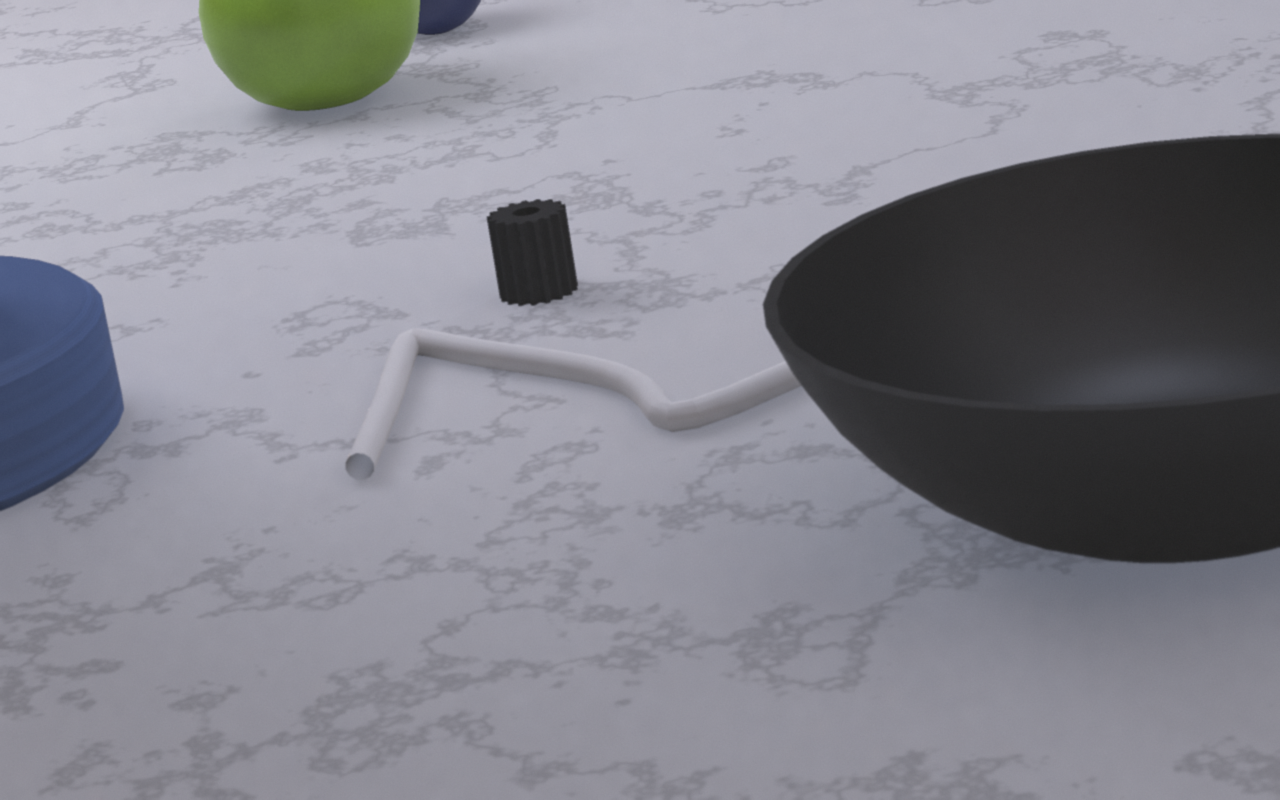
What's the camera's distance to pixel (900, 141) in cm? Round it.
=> 103
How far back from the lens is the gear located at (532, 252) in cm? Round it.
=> 93
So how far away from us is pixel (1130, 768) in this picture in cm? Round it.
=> 63
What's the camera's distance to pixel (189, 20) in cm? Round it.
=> 131
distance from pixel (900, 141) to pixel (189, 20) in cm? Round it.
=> 38
